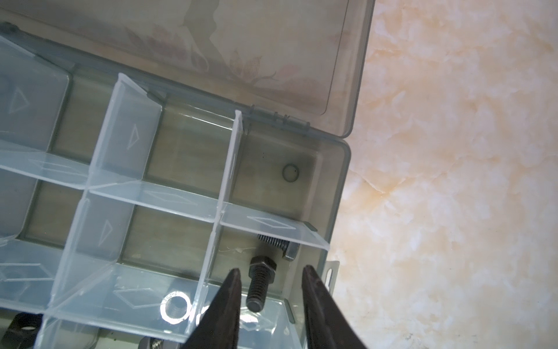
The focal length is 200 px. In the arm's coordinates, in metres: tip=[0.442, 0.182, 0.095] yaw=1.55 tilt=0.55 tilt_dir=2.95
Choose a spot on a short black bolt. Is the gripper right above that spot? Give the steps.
Short black bolt: at (262, 264)
Where the gripper would land: (265, 241)
Error right in the picture ≈ -0.002 m
Error up in the picture ≈ -0.018 m
Picture right, in the arm's axes = (cos(yaw), sin(yaw)) = (cos(1.55), sin(1.55)) = (0.021, 1.000)
Picture up, in the arm's axes = (-sin(yaw), cos(yaw)) = (-1.000, 0.021)
Move = error right × picture right + error up × picture up = -0.002 × (0.021, 1.000) + (-0.018) × (-1.000, 0.021) = (0.018, -0.002) m
New position = tip + move = (0.442, 0.182) + (0.018, -0.002) = (0.460, 0.180) m
Distance to move = √(0.018² + (-0.002)²) = 0.018 m
Lined up (within 0.02 m)? 0.018 < 0.02, so yes
